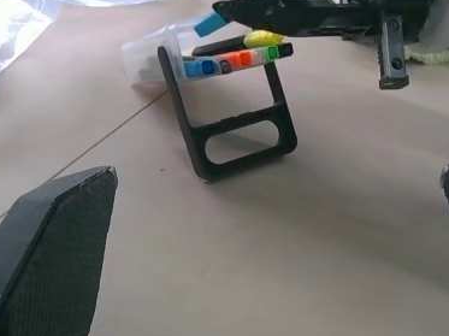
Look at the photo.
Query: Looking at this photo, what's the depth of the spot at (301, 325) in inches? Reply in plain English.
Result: The estimated depth of the spot at (301, 325) from the camera is 9.0 in.
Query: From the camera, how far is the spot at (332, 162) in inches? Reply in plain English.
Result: The distance from the camera to the spot at (332, 162) is 12.9 in.
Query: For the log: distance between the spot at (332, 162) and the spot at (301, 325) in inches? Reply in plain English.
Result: The Euclidean distance from the spot at (332, 162) to the spot at (301, 325) measures 5.2 in.
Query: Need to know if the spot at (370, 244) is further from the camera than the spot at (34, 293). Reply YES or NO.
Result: YES
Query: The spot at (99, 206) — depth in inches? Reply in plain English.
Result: The camera sees the spot at (99, 206) at a depth of 3.6 in.
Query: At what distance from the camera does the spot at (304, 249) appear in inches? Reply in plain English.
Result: From where the picture was taken, the spot at (304, 249) is about 10.4 in away.
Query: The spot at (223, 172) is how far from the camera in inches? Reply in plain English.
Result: As far as I can tell, the spot at (223, 172) is 11.9 in from the camera.
